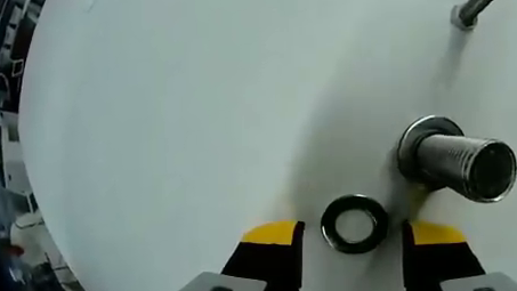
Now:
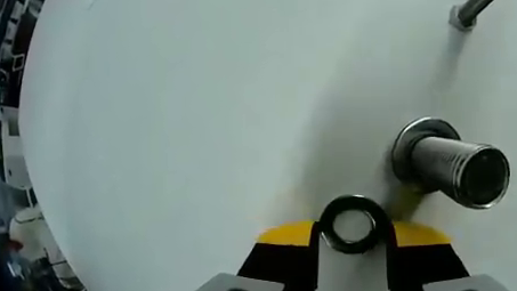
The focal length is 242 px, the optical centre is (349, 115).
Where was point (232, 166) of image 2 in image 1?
[235, 167]
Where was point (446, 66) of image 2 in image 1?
[448, 65]
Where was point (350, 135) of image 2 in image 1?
[354, 134]
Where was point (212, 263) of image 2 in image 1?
[211, 263]
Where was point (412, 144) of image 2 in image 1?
[417, 142]
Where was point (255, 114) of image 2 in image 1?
[258, 115]
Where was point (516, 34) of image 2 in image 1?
[516, 33]
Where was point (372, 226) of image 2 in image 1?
[374, 226]
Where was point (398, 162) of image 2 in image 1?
[404, 161]
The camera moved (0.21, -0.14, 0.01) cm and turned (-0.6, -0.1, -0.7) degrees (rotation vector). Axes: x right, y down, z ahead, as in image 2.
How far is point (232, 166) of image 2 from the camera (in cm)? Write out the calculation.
In image 1: (235, 167)
Lens distortion: too large to triangulate
Depth ≈ 12.9 cm
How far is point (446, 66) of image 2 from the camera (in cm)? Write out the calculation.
In image 1: (448, 65)
Lens distortion: too large to triangulate
Depth ≈ 13.1 cm
